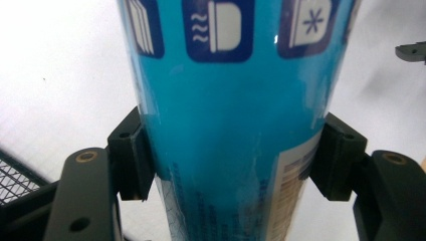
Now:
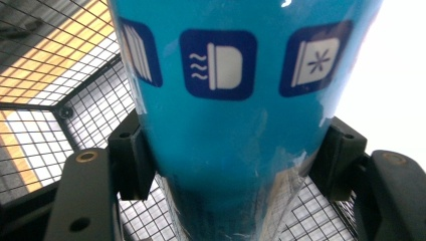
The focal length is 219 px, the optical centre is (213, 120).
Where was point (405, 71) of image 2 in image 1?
[116, 95]
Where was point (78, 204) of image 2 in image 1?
on the gripper
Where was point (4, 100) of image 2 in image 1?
out of view
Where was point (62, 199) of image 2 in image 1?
on the gripper
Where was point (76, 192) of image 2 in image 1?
on the gripper
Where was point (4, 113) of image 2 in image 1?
out of view
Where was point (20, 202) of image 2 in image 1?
on the gripper
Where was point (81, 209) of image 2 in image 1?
on the gripper
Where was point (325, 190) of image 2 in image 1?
on the gripper
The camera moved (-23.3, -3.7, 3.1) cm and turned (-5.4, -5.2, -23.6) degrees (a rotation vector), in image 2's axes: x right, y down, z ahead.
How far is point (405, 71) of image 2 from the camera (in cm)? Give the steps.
Same point in image 1: (116, 95)
Lens distortion: small
Without the rotation = (116, 95) rotated by (5.4, 5.2, 23.6) degrees = (158, 43)
Disparity in x = 158 − 405 = -247 px
Pixels from centre = 158 − 213 = -55 px
Depth = (focal length × move right − pixels from centre × move ahead) ÷ disparity = (219 × (-23.3) − (-55) × 3.1) ÷ (-247) = (-5102.7 − (-170.5)) ÷ (-247) = -4932.2 ÷ (-247) = 20.0 cm
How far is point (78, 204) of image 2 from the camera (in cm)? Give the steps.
Same point in image 1: it moves with the camera, so can't triangulate
Depth by eye ≈ 5.4 cm
